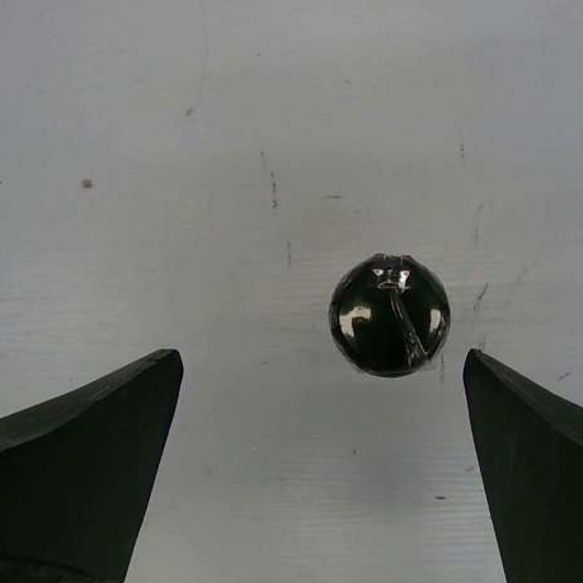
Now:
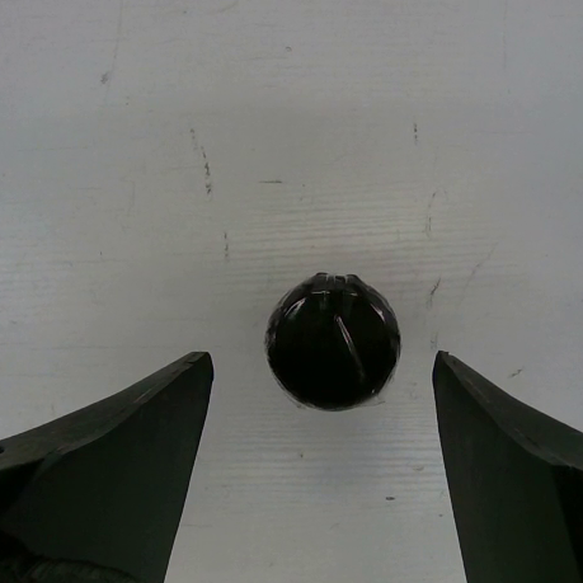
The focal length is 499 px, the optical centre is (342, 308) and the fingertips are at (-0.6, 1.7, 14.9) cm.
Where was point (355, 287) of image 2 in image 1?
[409, 265]
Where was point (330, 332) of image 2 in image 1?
[386, 304]
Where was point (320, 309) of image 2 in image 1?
[377, 284]
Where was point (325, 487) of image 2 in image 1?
[377, 484]
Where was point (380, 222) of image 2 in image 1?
[429, 232]
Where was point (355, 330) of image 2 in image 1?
[409, 303]
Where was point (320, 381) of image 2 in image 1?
[377, 350]
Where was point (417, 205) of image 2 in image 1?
[464, 216]
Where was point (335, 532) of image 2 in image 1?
[387, 530]
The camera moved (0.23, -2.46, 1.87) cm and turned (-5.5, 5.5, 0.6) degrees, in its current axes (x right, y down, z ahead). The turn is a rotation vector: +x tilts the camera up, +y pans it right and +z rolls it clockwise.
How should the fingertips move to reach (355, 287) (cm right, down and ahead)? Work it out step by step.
Same point in image 1: (409, 265)
Lens distortion: small
With the camera's turn undone = (409, 265) rotated by (5.5, -5.5, -0.6) degrees = (361, 216)
Disparity in y = 216 - 287 = -71 px
Pixels from centre = 216 - 308 = -92 px
Depth = (focal length * move down - pixels from centre * move ahead) / disparity = (499 * (-2.46) - (-92) * 1.87) / (-71) = (-1227.54 - (-172.04)) / (-71) = -1055.5 / (-71) = 14.9 cm
Right of the camera = (x - centre x) * depth / focal length = (355 - 342) * 14.9 / 499 = 0.4 cm
Down from the camera = (y - centre y) * depth / focal length = (287 - 308) * 14.9 / 499 = -0.6 cm
From the fingertips = (right, down, depth) - fingertips = (0.4, -0.6, 14.9) - (-0.6, 1.7, 14.9) = (1.0, -2.3, 0.0) cm
If I closed now, would that point be between the fingertips? no
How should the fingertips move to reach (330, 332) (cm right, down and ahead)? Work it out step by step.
Same point in image 1: (386, 304)
Lens distortion: small
With the camera's turn undone = (386, 304) rotated by (5.5, -5.5, -0.6) degrees = (338, 256)
Disparity in y = 256 - 332 = -76 px
Pixels from centre = 256 - 308 = -52 px
Depth = (focal length * move down - pixels from centre * move ahead) / disparity = (499 * (-2.46) - (-52) * 1.87) / (-76) = (-1227.54 - (-97.24)) / (-76) = -1130.3 / (-76) = 14.9 cm
Right of the camera = (x - centre x) * depth / focal length = (330 - 342) * 14.9 / 499 = -0.4 cm
Down from the camera = (y - centre y) * depth / focal length = (332 - 308) * 14.9 / 499 = 0.7 cm
From the fingertips = (right, down, depth) - fingertips = (-0.4, 0.7, 14.9) - (-0.6, 1.7, 14.9) = (0.2, -1.0, 0.0) cm
If I closed now, would that point be between the fingertips? maybe
